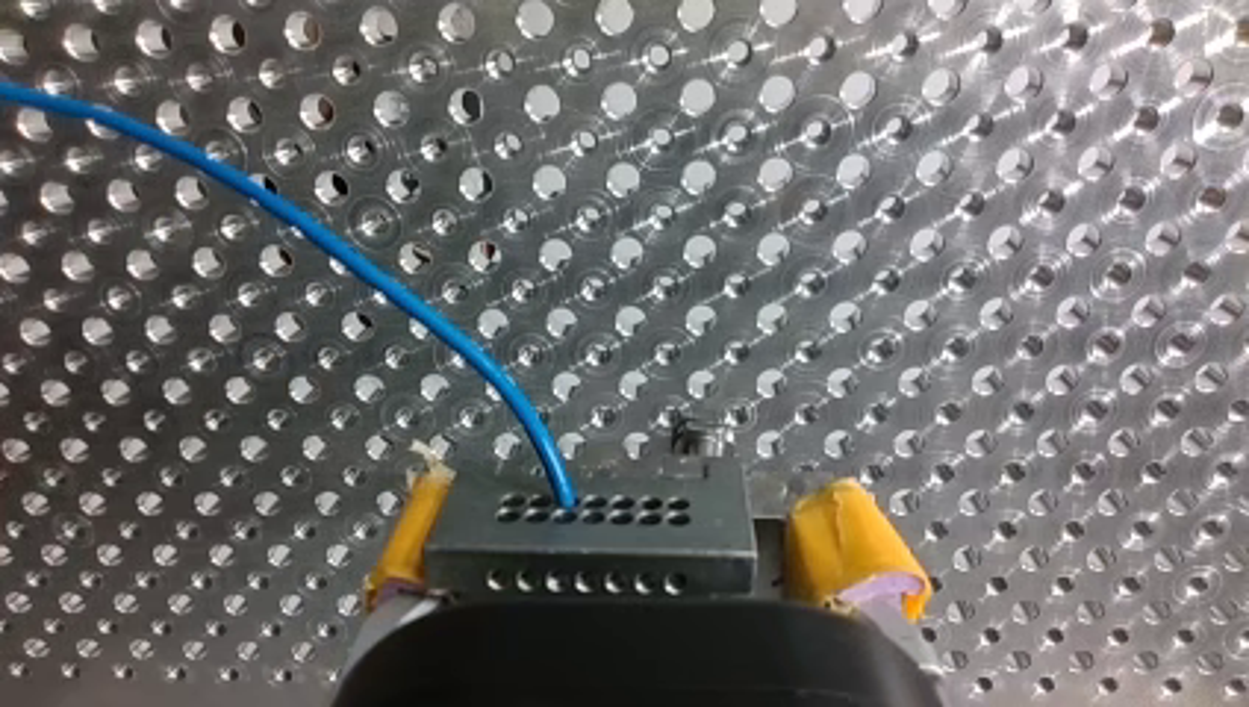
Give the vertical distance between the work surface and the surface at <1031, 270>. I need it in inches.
0.0 inches.

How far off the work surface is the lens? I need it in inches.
9.3 inches.

